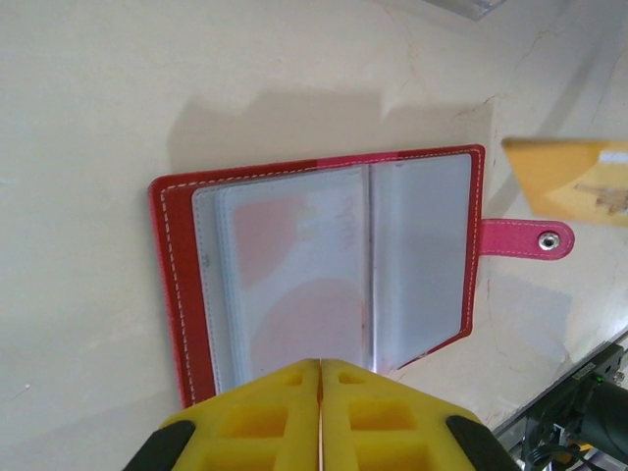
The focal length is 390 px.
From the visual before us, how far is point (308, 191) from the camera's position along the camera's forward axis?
12.9cm

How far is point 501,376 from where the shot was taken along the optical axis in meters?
0.27

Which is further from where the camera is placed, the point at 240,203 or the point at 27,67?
the point at 240,203

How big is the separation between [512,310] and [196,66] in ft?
0.81

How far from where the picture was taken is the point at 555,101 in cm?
23.8

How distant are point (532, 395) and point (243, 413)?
0.33 metres

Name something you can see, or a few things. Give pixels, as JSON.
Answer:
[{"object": "tan card", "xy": [564, 172]}]

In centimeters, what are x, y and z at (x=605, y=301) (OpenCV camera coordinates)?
(28.9, 6.6, 37.9)

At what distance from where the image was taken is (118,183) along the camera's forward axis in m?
0.10

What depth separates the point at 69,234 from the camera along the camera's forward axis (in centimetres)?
9.9

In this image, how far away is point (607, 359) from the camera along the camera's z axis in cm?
39.9

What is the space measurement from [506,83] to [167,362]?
20.7cm

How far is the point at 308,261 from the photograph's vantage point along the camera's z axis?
0.14 metres

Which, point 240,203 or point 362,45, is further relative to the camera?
point 362,45

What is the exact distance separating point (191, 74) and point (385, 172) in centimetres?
7.9

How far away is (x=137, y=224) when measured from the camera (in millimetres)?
108

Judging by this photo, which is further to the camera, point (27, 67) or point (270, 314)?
point (270, 314)

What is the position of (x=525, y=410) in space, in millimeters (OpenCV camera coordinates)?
(174, 145, 315)
